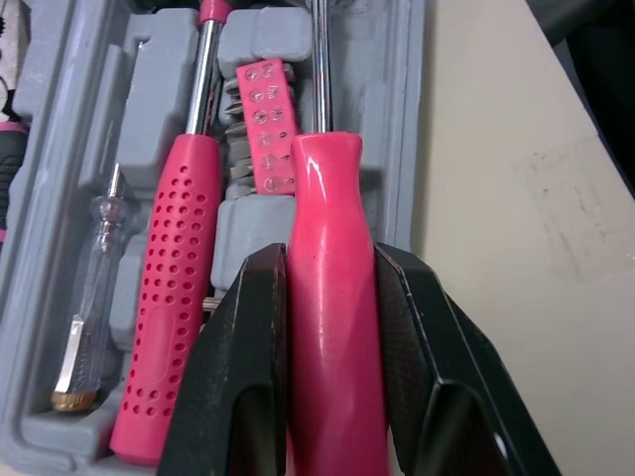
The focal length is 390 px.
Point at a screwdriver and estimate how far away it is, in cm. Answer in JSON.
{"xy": [180, 252], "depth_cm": 11.1}
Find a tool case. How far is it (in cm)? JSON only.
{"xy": [102, 99], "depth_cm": 12.9}
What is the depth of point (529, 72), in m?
0.15
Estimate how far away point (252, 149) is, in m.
0.12
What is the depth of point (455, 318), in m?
0.06
